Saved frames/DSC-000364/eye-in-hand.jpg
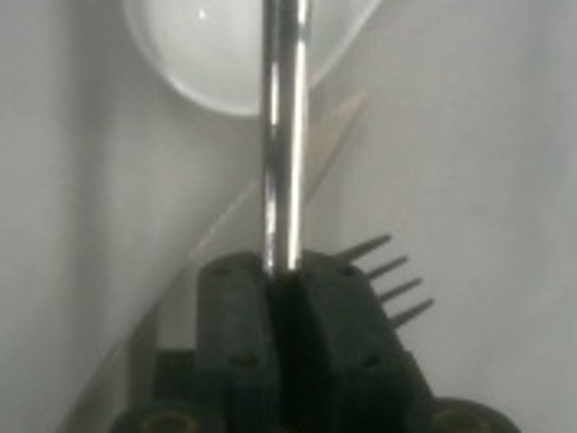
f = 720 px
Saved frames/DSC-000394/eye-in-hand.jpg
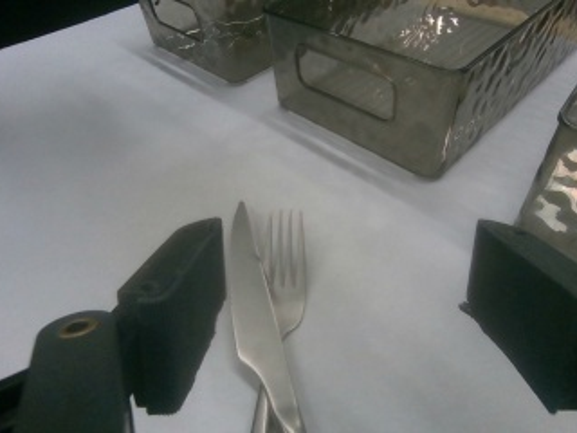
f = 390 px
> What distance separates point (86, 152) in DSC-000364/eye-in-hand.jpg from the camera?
143 millimeters
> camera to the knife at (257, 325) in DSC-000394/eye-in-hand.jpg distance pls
187 millimeters
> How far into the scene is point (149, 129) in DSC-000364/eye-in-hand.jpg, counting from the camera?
148 millimeters
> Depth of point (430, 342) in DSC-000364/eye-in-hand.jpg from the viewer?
170 millimeters
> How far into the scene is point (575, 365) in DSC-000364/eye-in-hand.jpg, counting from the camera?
186 millimeters
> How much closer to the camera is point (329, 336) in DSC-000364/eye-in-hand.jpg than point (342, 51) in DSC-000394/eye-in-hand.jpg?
158 millimeters
